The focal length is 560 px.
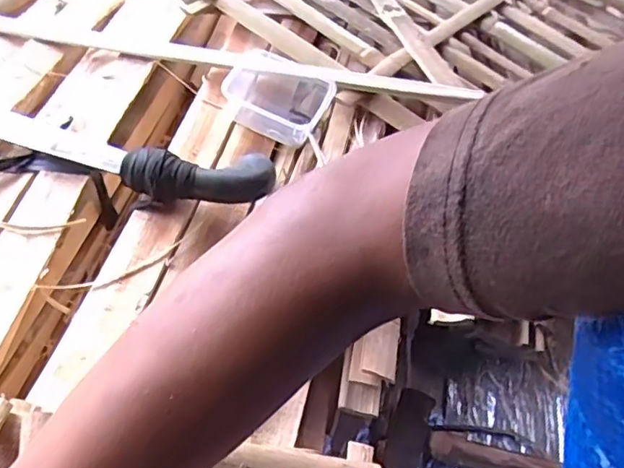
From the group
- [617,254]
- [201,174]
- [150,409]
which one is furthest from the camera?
[201,174]

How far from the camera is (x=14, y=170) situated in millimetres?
538

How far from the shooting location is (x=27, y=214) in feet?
1.657

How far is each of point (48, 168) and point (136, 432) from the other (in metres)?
0.419

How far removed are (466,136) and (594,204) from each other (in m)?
0.044

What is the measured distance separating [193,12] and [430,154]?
1.973ft

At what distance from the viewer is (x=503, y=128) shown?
6.89 inches

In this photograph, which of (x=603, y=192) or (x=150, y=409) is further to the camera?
(x=150, y=409)

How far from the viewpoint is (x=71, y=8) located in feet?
2.412

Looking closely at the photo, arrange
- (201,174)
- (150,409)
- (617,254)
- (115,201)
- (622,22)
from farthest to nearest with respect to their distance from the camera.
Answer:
(622,22) > (115,201) > (201,174) > (150,409) > (617,254)

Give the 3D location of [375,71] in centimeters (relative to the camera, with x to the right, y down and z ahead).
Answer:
(7.0, -18.1, 63.3)

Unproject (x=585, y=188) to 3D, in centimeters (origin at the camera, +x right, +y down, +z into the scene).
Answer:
(7.3, -1.2, 15.5)

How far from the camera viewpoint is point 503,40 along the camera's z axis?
0.714m

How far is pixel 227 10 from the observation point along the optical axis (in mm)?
682

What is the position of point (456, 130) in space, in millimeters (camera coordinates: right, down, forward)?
(47, -34, 186)

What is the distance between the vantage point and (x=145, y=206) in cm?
52.1

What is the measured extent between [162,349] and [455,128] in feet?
0.408

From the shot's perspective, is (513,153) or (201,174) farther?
(201,174)

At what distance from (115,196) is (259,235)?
0.456 meters

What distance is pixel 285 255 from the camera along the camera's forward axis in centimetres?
19.1

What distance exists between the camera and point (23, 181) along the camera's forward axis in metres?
0.529

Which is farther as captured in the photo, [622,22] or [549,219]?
[622,22]

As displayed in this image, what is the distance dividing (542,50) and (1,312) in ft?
2.208
